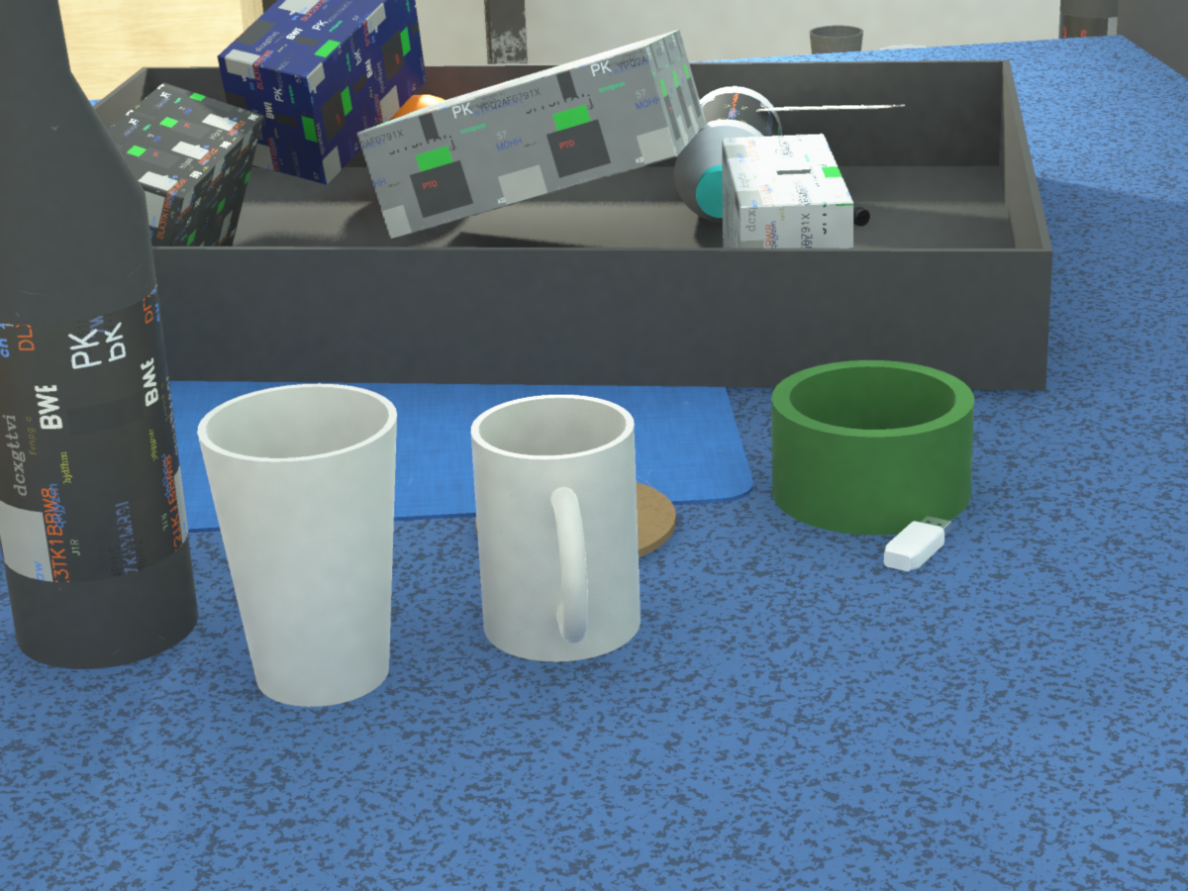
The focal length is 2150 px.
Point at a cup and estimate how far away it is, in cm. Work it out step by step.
Location: (308, 534)
Endpoints: (297, 385), (297, 705)
Span in pixels = 705 - 385 = 320 px
Actual span ≈ 12.6 cm
Distance = focal length · actual span / span in pixels = 2150 · 12.6 / 320 = 84.7 cm
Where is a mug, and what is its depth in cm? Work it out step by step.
Location: (556, 526)
Endpoints: (551, 395), (560, 660)
Span in pixels = √((560 - 551)² + (660 - 395)²) = 265 px
Actual span ≈ 11.0 cm
Distance = focal length · actual span / span in pixels = 2150 · 11.0 / 265 = 89.2 cm
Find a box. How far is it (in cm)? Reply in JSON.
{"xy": [323, 78], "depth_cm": 131.8}
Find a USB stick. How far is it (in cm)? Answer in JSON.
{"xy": [916, 544], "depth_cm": 93.4}
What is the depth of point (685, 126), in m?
1.23
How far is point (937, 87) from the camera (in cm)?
144.9
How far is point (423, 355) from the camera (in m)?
1.14
